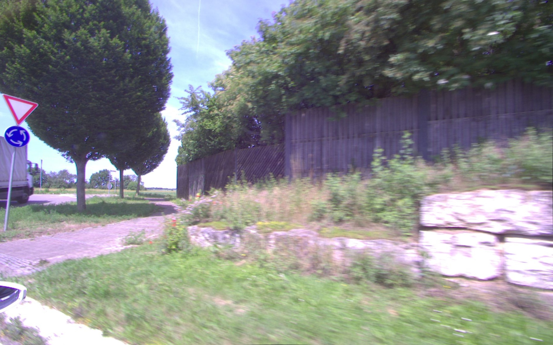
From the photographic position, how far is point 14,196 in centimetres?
1634

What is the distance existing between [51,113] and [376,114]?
390 inches

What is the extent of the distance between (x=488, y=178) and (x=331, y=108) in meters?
2.94

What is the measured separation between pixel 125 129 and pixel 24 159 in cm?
999

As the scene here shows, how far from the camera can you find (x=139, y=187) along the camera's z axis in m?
27.4

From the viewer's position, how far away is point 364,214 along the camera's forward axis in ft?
14.9

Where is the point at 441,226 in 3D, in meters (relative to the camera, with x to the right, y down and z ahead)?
(2.05, 0.58, 3.52)

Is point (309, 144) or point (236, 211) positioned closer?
point (236, 211)

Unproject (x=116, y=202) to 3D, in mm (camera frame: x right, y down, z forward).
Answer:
(-9606, 1430, 16907)

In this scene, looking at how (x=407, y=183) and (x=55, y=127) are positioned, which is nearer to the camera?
(x=407, y=183)

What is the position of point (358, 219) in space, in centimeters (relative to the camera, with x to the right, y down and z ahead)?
(127, 63, 439)

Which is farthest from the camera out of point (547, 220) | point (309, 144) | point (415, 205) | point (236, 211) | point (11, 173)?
point (11, 173)

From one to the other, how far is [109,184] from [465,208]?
3680 centimetres

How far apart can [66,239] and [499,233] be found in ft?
29.4

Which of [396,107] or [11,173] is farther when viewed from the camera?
[11,173]

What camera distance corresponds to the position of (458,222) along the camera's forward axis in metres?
3.44

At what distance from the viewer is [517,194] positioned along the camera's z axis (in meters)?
3.16

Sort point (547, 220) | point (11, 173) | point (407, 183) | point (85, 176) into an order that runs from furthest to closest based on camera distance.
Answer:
point (11, 173)
point (85, 176)
point (407, 183)
point (547, 220)

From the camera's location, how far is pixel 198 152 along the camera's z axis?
18.5 metres

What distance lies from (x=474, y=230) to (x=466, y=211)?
0.23 m

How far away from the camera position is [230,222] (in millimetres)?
5348

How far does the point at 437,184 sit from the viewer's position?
3.92m

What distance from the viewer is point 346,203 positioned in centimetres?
480
